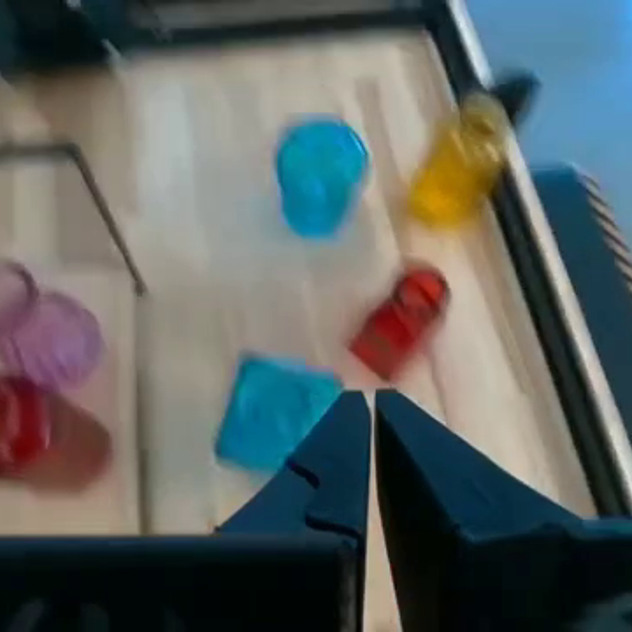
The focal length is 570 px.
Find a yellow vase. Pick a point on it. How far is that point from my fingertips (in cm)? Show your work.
Where the fingertips would meet: at (372, 413), depth ≈ 10.9 cm
Yellow vase: at (459, 172), depth ≈ 43.3 cm
Forward = object depth − fingertip depth = 43.3 − 10.9 = 32.4 cm
Right of the fingertips ≈ 9.8 cm
Down from the fingertips ≈ -12.8 cm
Straight-line distance = √(forward² + right² + down²) = √(32.4² + 9.8² + (-12.8)²) = 36.2 cm
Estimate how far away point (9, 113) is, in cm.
50.2
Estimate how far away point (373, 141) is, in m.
0.522
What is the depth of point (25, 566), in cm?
3.5
